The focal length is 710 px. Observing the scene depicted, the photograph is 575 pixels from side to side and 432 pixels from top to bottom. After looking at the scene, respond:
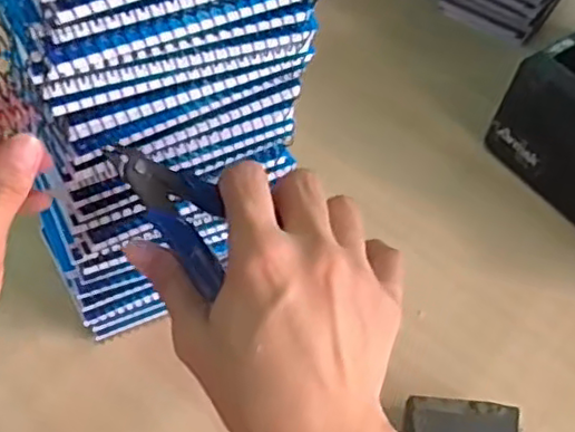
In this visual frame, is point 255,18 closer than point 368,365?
No

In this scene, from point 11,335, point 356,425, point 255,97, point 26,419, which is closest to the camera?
point 356,425

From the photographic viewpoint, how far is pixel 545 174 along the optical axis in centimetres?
61.4

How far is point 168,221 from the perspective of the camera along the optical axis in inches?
12.05

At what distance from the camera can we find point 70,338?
1.614ft

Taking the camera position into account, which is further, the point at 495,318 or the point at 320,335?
the point at 495,318

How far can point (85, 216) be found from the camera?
37.3cm

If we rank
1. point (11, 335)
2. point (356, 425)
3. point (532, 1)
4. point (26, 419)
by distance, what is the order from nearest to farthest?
point (356, 425), point (26, 419), point (11, 335), point (532, 1)

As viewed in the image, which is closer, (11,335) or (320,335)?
(320,335)

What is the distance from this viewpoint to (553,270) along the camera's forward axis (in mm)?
581

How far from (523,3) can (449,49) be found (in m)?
0.079

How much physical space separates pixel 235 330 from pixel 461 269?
0.339 metres

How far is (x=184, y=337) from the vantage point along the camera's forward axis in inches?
11.45

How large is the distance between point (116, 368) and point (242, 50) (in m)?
0.250

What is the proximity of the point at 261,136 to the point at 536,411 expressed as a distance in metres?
0.274

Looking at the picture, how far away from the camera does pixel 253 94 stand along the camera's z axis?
0.378 meters

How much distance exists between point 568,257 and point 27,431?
43.4 cm

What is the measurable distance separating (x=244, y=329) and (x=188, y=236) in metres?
0.056

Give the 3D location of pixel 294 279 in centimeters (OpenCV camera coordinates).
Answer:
(0.2, 2.5, 27.3)

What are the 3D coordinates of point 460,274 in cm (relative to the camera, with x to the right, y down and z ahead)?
(13.4, 4.7, 56.8)

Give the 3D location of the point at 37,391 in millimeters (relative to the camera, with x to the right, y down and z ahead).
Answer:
(-169, 118, 456)

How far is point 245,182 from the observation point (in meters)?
0.296

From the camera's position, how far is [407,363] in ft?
1.661
